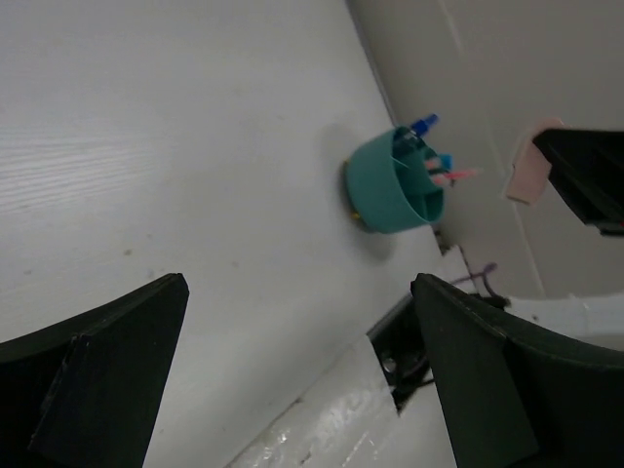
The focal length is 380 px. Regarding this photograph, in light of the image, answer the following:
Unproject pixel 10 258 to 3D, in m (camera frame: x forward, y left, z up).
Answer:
(0.261, 0.211, -0.013)

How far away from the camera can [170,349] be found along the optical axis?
133mm

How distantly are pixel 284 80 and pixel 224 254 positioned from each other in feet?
0.926

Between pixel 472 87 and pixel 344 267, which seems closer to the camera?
pixel 344 267

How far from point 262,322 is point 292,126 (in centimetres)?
26.9

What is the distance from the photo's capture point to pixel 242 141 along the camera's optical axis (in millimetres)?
447

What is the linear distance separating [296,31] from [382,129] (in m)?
0.228

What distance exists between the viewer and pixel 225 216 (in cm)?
40.2

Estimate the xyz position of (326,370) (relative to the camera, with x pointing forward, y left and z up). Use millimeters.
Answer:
(449, -13, -155)

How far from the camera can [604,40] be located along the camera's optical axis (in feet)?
1.894

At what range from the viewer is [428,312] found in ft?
0.441

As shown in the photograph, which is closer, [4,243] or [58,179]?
[4,243]

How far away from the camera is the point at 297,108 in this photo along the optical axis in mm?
540

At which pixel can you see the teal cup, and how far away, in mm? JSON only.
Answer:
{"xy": [389, 185], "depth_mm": 505}

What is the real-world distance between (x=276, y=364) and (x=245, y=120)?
28.4cm

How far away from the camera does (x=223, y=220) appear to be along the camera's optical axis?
399mm

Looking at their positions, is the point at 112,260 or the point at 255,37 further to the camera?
the point at 255,37

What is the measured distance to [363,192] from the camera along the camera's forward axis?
0.535 meters
